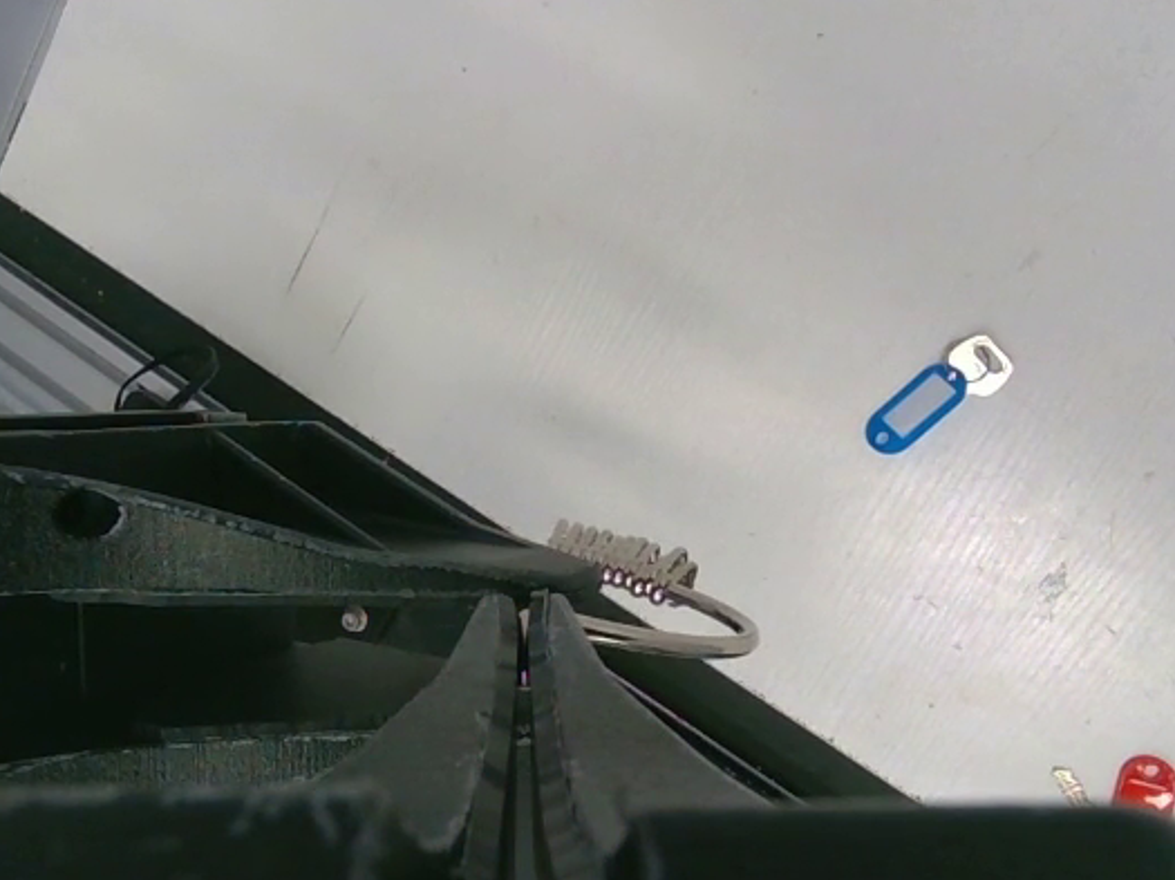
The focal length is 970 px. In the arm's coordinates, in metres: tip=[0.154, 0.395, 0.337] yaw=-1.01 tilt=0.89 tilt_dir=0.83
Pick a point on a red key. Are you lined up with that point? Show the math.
Red key: at (1147, 778)
Going straight down, the gripper lands at: (738, 511)
Offset right in the picture ≈ 0.173 m
Offset up in the picture ≈ -0.111 m
Picture right, in the arm's axes = (cos(yaw), sin(yaw)) = (cos(-1.01), sin(-1.01)) = (0.532, -0.847)
Picture up, in the arm's axes = (-sin(yaw), cos(yaw)) = (0.847, 0.532)
Move = offset right × picture right + offset up × picture up = 0.173 × (0.532, -0.847) + (-0.111) × (0.847, 0.532) = (-0.002, -0.206) m
New position = tip + move = (0.154, 0.395) + (-0.002, -0.206) = (0.152, 0.189) m
Distance to move = √((-0.002)² + (-0.206)²) = 0.206 m
Lined up (within 0.02 m)? 0.206 ≥ 0.02, so no
